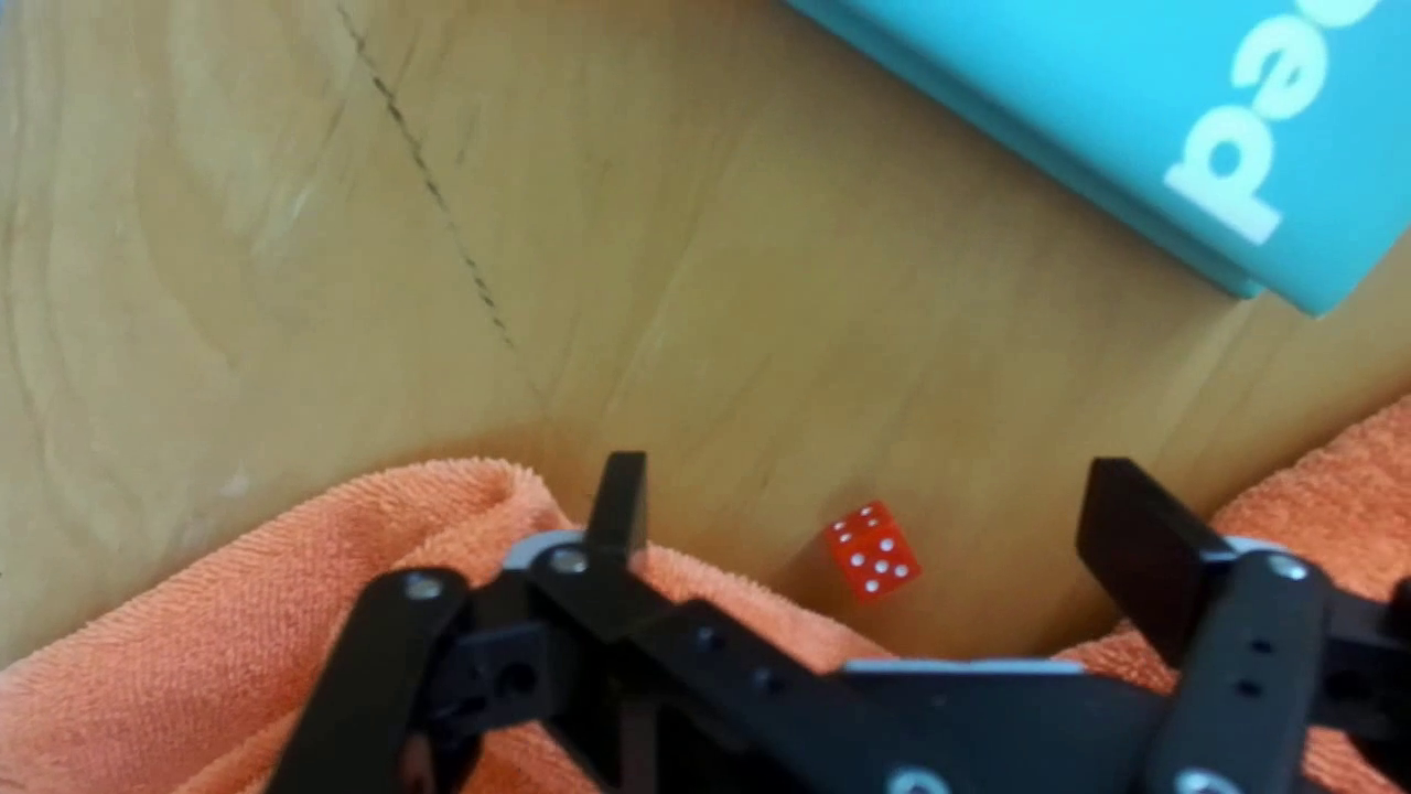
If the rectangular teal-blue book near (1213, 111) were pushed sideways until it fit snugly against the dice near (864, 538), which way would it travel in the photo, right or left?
Left
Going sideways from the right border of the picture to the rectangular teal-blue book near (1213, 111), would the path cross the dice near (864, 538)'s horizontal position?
No
